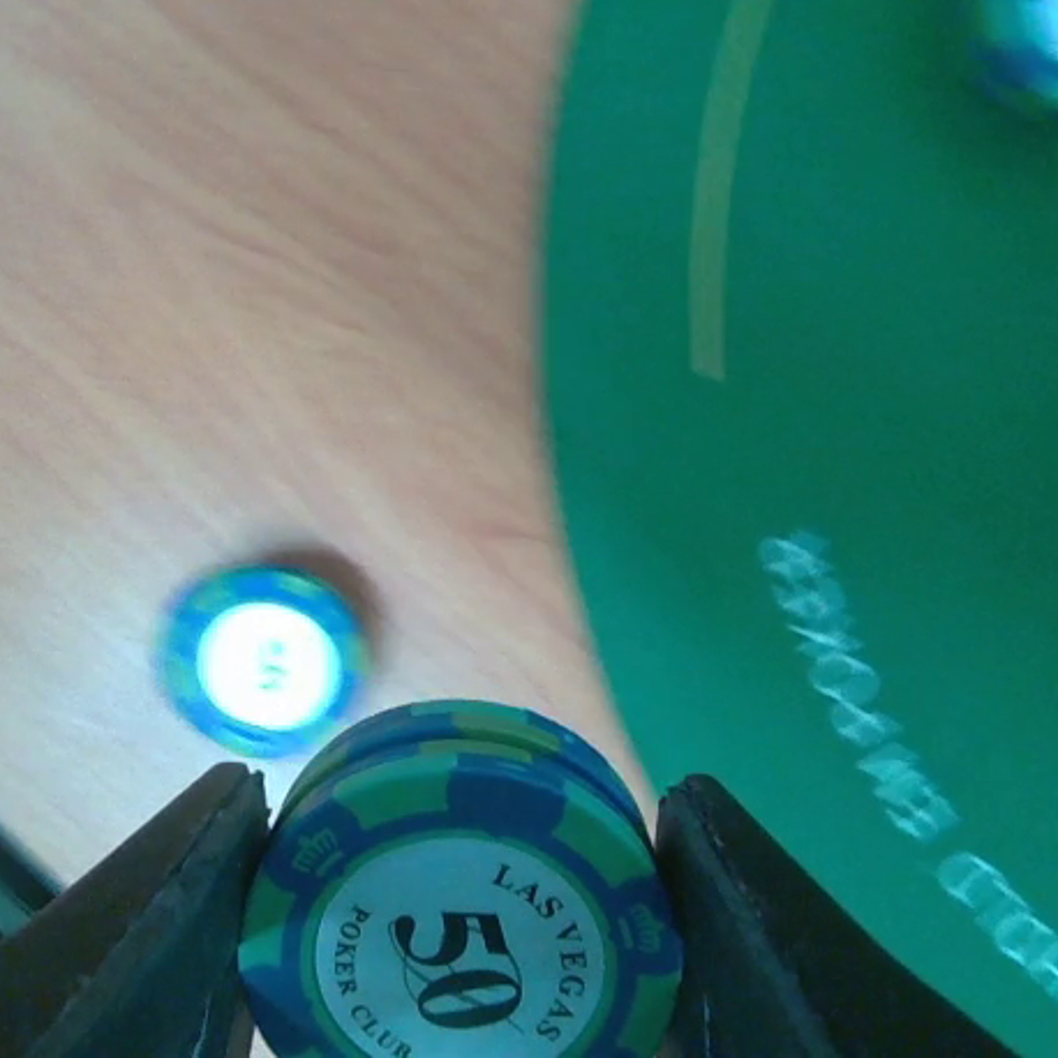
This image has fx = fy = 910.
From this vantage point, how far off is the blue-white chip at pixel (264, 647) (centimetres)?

About 18.7 centimetres

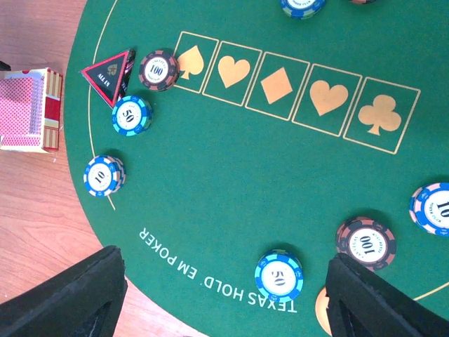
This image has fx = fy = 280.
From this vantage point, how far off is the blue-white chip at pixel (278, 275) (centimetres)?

About 23.0 centimetres

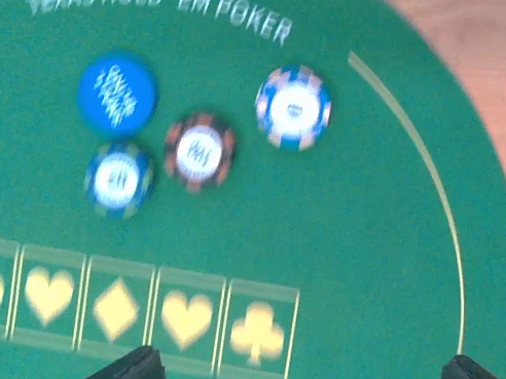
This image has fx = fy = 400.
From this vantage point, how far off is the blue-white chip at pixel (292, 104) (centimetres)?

About 22.9 centimetres

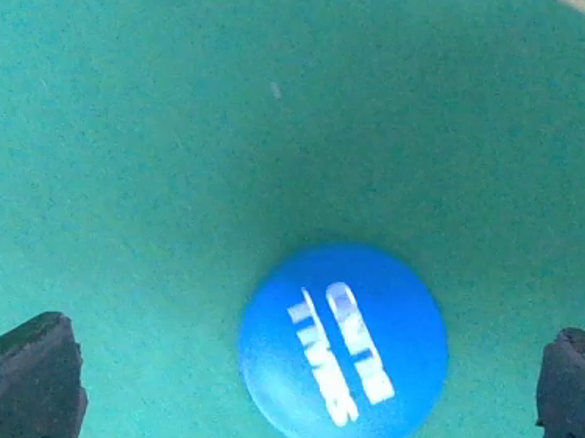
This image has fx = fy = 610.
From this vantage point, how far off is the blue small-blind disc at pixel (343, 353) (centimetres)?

About 14.2 centimetres

